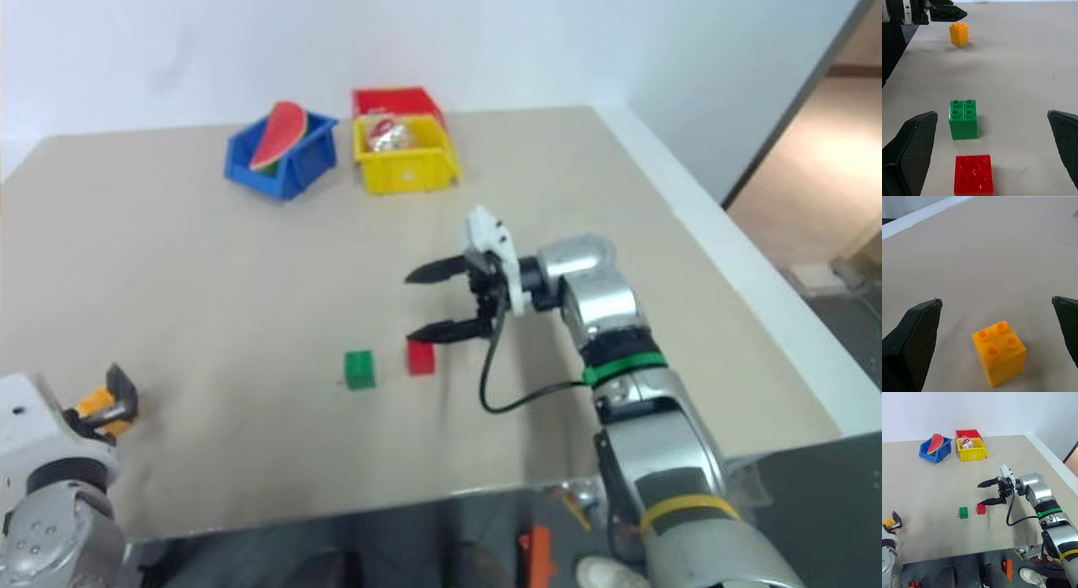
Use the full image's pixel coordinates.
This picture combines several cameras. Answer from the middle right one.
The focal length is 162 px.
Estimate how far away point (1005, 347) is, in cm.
11.1
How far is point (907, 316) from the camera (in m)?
0.070
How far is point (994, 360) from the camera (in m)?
0.105
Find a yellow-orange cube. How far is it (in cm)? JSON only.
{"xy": [999, 353], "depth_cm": 10.9}
